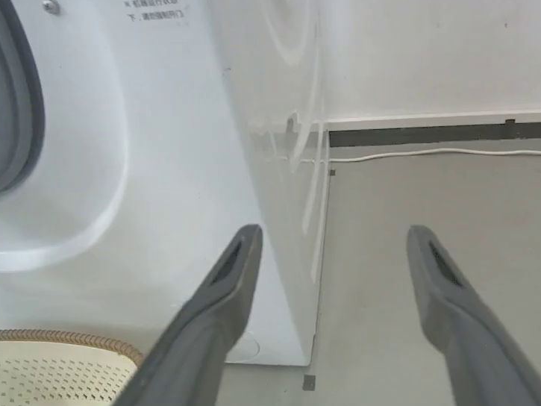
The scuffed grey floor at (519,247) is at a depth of 21.9 in.
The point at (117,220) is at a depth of 12.5 in.
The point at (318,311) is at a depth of 22.1 in.
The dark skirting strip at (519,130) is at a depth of 28.2 in.
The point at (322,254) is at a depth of 25.1 in.
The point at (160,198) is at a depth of 11.4 in.
